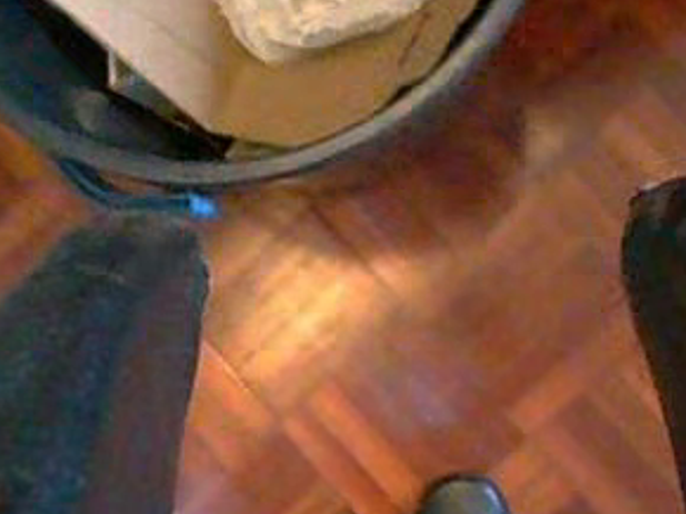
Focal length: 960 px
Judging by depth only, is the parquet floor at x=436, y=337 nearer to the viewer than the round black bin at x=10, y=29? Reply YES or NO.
NO
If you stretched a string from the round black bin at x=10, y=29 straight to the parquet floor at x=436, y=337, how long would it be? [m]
Close to 0.326 m.
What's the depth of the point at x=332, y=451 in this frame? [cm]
It's roughly 66.2 cm from the lens.
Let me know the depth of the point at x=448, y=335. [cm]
Around 65.3 cm.
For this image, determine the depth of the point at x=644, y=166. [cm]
It's about 64.2 cm away.
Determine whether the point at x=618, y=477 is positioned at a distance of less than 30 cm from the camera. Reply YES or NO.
NO
